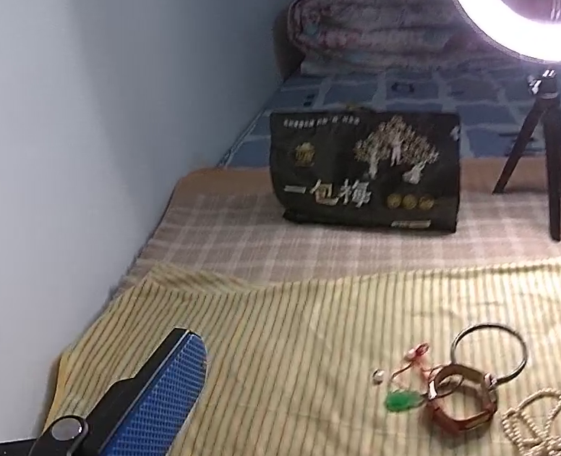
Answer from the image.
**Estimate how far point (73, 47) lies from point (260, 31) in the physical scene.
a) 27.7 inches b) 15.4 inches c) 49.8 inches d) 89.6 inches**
a)

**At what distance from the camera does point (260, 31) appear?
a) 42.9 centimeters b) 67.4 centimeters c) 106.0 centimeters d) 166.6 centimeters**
c)

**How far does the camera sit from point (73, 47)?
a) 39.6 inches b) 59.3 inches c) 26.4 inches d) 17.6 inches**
d)

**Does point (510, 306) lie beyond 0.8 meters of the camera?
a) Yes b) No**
b)

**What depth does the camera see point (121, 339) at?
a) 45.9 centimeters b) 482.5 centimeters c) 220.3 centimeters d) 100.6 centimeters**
a)

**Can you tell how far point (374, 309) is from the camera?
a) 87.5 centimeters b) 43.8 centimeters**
b)

